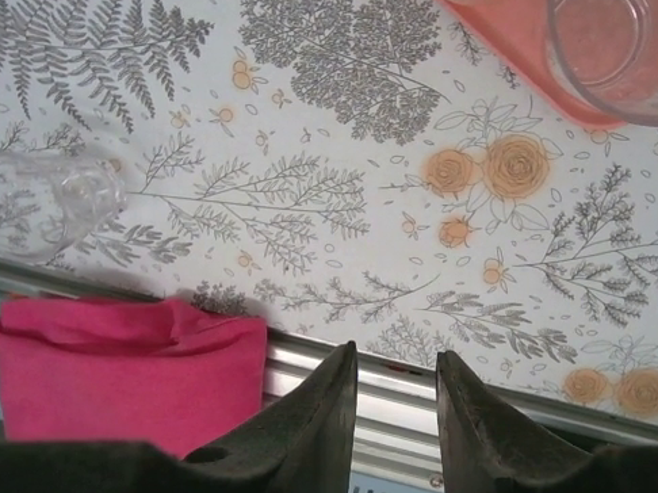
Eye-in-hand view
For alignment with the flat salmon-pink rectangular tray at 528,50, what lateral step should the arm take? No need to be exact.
right 7 cm
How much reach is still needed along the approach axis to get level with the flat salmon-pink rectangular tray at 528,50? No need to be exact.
22 cm
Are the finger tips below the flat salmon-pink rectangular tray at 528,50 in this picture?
yes
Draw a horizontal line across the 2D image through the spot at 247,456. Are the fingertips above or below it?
above
